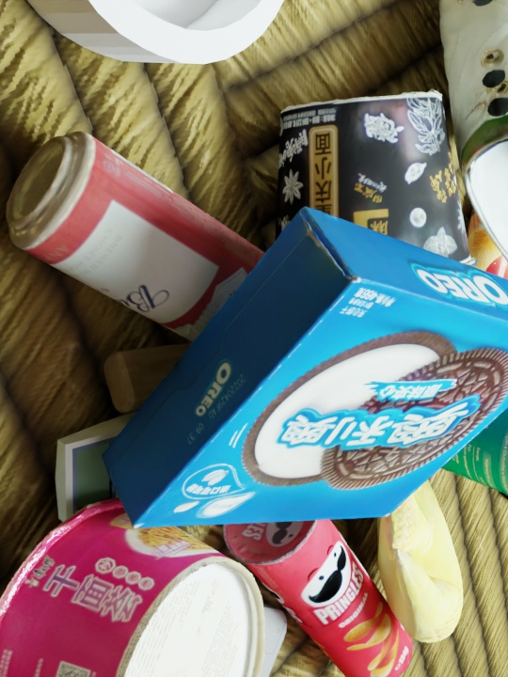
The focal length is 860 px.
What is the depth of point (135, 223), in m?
0.441
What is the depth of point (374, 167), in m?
0.506
